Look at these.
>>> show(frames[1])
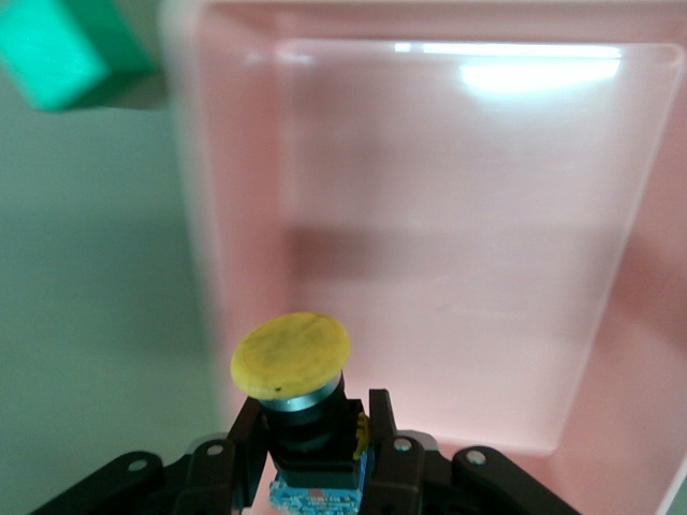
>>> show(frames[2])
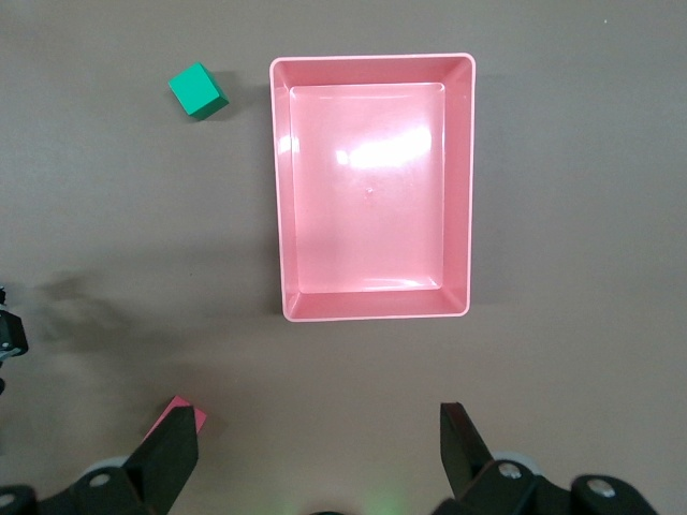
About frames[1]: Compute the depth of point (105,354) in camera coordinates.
37.5 cm.
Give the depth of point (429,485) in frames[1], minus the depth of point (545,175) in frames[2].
-49.8 cm.
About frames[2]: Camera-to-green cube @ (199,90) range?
52.9 cm.
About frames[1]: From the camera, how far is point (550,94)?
22.8 cm.
